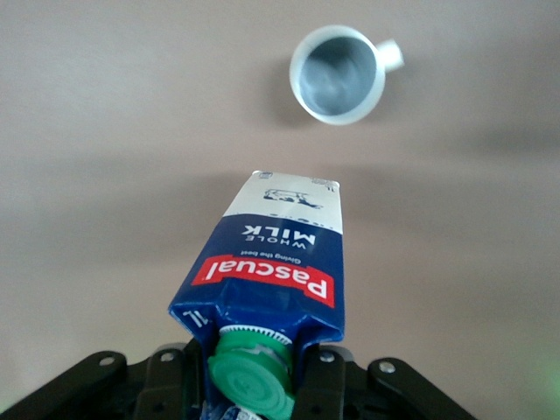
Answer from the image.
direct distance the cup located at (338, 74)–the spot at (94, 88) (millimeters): 299
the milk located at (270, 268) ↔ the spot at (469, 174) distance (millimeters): 389
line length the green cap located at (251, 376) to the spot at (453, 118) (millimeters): 404
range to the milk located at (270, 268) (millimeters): 137
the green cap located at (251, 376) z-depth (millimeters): 116
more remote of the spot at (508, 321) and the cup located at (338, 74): spot at (508, 321)
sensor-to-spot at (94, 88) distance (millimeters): 416
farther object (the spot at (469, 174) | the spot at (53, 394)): spot at (469, 174)
